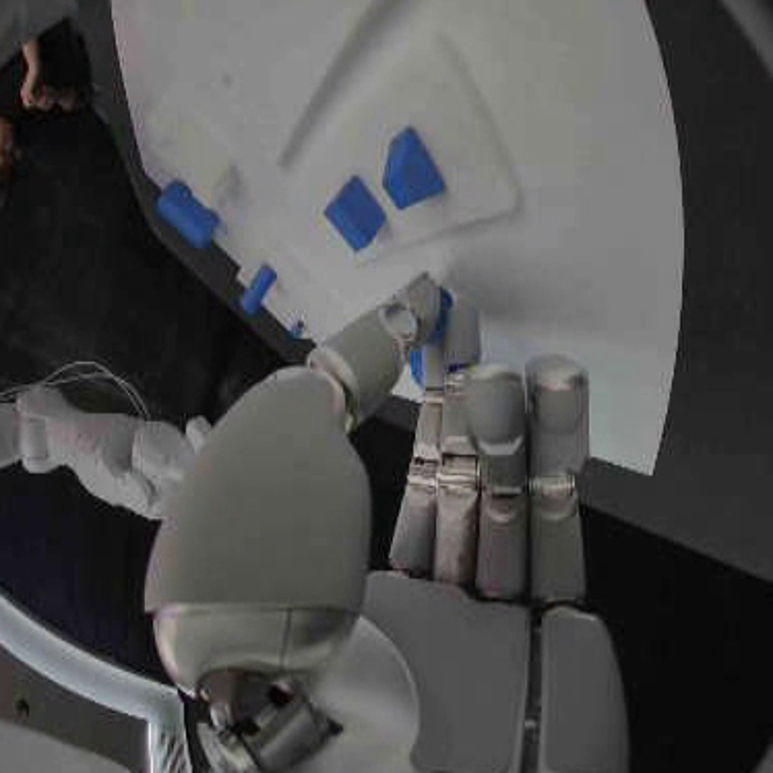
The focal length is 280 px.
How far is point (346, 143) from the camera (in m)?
0.09
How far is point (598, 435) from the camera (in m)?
0.15
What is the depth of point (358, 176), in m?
0.10
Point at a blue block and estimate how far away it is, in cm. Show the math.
Pixel: (412, 176)
Opposite edges: (392, 140), (421, 199)
Size in the image = √((421 - 392)² + (199 - 140)²) = 66 px
Actual size ≈ 2.0 cm
Distance = focal length · actual size / size in the image = 280 · 2.0 / 66 = 8.5 cm
